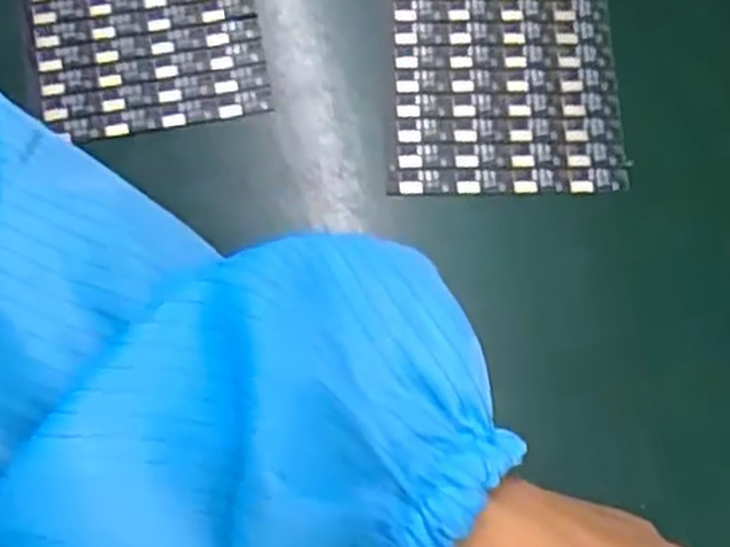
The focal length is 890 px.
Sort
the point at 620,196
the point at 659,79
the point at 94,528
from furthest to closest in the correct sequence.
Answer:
the point at 659,79 > the point at 620,196 > the point at 94,528

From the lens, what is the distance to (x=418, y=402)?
0.209 meters

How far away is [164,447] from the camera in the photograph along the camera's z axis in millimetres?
203

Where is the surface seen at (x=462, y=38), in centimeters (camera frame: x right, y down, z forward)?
(3.6, -8.4, 33.0)

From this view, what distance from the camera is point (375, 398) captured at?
8.01 inches

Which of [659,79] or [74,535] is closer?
[74,535]

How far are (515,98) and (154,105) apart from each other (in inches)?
5.01

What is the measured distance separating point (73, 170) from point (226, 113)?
9.6cm

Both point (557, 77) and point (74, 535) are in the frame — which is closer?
point (74, 535)

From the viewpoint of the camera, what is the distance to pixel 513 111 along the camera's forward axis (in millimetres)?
320

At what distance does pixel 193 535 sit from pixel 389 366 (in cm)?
6.0

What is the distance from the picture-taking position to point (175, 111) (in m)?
0.322

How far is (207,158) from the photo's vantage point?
0.318 meters

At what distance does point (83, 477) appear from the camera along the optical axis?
0.682 feet

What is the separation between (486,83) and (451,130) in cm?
2.3

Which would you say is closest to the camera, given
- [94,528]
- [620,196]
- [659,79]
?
[94,528]

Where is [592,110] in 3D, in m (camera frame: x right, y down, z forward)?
(0.081, -0.057, 0.320)

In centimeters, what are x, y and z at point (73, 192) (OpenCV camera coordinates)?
(-7.3, -2.0, 23.0)

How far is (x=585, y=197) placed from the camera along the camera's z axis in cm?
30.7

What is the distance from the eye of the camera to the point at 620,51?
0.635 m

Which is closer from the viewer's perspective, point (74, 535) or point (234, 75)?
point (74, 535)

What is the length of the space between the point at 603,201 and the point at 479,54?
7.1 centimetres

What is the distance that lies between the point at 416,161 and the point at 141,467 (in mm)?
154
